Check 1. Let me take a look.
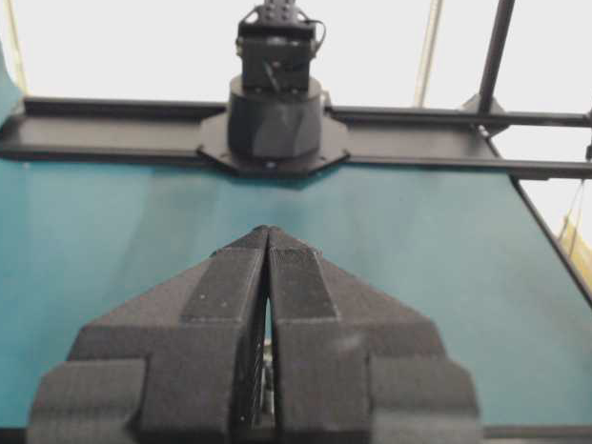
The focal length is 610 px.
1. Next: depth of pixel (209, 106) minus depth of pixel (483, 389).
~17.4 inches
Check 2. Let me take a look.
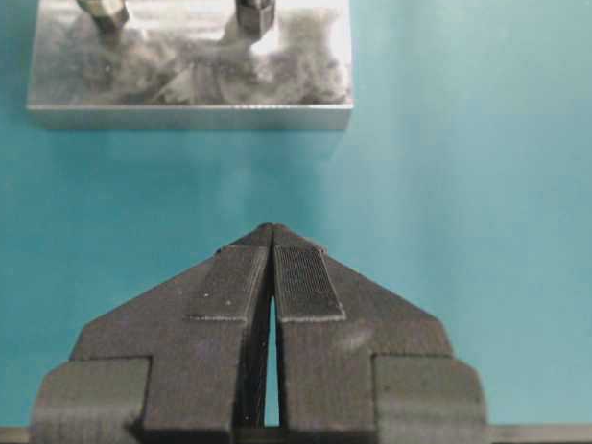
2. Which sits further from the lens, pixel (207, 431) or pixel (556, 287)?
Pixel (556, 287)
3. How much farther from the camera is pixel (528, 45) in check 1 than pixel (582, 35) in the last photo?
50.9 inches
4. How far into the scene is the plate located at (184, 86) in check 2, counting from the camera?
~9.6 inches
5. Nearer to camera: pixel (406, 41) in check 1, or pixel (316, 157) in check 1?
Pixel (316, 157) in check 1
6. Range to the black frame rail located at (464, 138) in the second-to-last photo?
~32.8 inches
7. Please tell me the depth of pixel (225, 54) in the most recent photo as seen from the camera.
~9.8 inches
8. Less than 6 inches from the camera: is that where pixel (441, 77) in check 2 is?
No
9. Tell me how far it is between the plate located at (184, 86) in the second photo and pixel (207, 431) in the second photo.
~7.6 inches
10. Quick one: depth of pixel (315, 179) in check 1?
~28.2 inches
